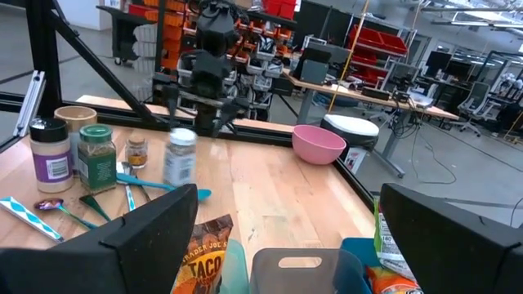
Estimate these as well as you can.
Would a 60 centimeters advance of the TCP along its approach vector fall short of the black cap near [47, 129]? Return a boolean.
False
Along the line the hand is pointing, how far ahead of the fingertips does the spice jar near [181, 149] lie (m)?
Around 0.342 meters
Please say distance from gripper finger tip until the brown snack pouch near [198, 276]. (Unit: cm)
Around 21.0 centimeters
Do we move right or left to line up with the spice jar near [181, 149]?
Left
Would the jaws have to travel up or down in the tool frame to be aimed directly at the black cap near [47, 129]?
Down
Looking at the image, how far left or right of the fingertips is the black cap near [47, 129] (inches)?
12.5 inches to the left
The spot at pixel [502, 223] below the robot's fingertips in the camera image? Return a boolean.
True
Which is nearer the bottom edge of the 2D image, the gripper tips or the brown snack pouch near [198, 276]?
The brown snack pouch near [198, 276]
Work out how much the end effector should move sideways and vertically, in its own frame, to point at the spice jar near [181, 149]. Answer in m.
0.156 meters to the left, 0.112 meters down
